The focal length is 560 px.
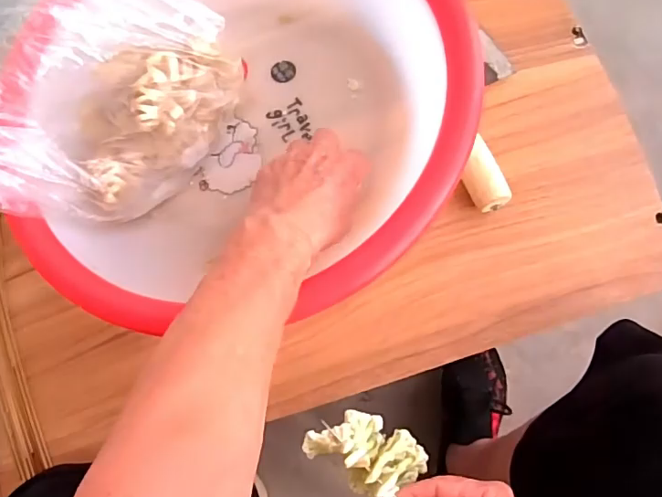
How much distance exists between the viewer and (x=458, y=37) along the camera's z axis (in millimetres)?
361

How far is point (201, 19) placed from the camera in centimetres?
40.9

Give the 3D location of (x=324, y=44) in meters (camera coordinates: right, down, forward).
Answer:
(-0.004, -0.186, 0.488)

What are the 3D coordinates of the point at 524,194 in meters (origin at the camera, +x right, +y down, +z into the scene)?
(0.164, -0.050, 0.458)

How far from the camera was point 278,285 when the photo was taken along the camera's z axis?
1.039ft

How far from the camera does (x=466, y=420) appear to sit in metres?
0.644

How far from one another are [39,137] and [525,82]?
0.407 m

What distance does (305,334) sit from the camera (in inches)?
18.04

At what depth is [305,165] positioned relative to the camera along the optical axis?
1.243ft

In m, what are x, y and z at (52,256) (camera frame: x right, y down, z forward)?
(-0.203, -0.001, 0.376)

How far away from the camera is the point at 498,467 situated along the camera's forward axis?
511mm

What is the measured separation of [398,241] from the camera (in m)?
0.344

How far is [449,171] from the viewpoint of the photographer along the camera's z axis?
349mm
